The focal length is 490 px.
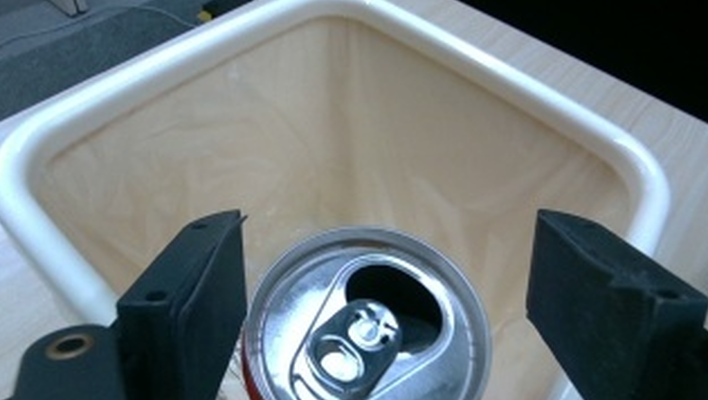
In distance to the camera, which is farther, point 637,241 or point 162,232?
point 162,232

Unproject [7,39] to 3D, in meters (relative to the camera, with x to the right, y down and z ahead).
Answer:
(-0.986, -0.458, 1.387)

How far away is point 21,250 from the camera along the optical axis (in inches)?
4.55

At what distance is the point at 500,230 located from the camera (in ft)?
0.74

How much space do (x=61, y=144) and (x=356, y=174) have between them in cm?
15.5

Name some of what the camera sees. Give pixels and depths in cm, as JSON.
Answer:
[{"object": "can", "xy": [367, 351], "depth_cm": 10.6}]

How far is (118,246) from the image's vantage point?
180mm

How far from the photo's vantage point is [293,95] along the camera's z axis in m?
0.22

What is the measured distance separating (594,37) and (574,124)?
0.78m

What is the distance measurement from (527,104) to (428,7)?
344mm

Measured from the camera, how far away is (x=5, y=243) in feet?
0.92

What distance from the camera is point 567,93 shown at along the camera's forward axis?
426 millimetres

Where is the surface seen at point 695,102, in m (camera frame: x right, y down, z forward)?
(0.540, -0.155, 0.770)

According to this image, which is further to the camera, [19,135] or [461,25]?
[461,25]

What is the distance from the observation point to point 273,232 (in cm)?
28.2

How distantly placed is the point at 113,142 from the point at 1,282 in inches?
6.70

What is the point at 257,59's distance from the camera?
0.19 meters
